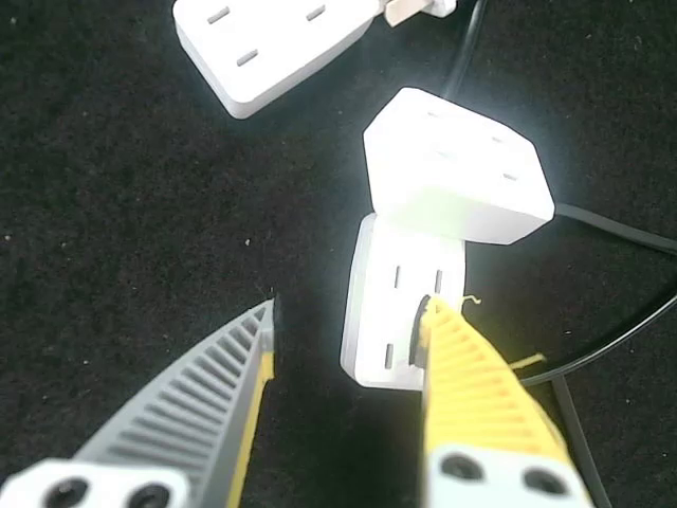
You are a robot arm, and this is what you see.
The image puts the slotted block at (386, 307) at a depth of 13.2 centimetres.
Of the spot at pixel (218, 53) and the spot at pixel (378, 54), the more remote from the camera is the spot at pixel (378, 54).
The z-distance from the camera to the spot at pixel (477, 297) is 15.8 centimetres.
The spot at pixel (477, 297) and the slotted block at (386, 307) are 4.2 centimetres apart.
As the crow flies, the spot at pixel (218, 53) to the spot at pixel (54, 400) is 10.6 centimetres.
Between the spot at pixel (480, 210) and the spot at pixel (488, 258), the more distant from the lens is the spot at pixel (488, 258).
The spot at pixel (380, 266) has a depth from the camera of 13.2 centimetres.
